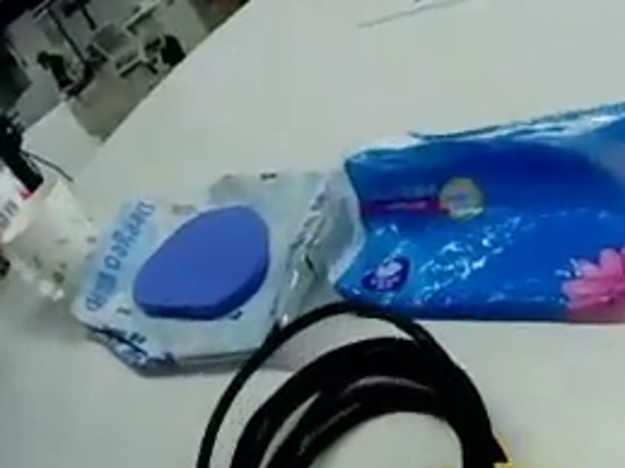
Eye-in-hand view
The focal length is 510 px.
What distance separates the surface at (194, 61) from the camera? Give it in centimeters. Maybe 77.8 cm.
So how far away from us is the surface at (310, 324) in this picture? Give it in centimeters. It's about 20.2 cm away.
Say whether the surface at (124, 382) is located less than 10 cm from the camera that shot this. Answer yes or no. no
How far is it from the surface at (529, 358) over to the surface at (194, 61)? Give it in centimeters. Looks like 75.2 cm.
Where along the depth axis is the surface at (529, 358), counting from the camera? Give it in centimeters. It's about 15.0 cm away.
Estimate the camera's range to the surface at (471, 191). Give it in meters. Its depth is about 0.196 m.
